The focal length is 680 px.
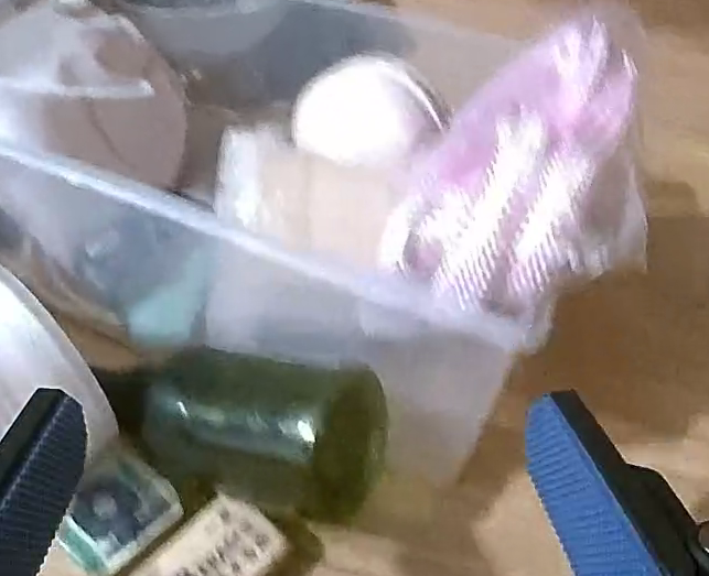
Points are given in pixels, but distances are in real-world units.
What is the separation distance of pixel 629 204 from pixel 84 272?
16.6cm

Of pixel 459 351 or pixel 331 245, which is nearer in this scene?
pixel 459 351

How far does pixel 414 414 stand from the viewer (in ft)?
0.589

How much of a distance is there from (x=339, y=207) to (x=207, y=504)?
3.59 inches

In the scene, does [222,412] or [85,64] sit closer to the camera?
[222,412]

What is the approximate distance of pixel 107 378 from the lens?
0.649 ft

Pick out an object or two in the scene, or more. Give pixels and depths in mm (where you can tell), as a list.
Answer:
- clear plastic bin (425, 333)
- green glass jar (287, 421)
- white tape roll (6, 344): 148 mm

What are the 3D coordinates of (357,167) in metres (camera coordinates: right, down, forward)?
(0.001, -0.037, 0.208)

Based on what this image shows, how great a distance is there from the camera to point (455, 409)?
17.2 centimetres

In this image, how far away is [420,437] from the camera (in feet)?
0.611

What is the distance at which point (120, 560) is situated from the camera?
0.534 feet

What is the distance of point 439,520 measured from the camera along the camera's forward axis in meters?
0.189

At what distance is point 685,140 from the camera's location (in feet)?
1.190

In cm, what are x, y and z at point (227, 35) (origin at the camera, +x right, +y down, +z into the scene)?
(-6.1, -12.3, 31.3)

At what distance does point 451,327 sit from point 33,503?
9.5 centimetres

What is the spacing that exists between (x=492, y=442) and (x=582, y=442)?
0.118m

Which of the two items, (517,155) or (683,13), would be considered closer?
(517,155)

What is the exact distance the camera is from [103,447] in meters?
0.170
